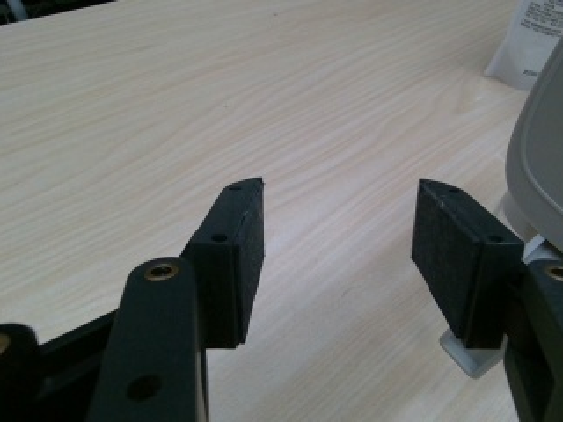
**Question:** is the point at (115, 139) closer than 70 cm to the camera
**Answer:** yes

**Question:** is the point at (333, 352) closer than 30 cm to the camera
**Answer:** yes

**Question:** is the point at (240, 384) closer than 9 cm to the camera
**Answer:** no

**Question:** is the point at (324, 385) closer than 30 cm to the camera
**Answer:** yes

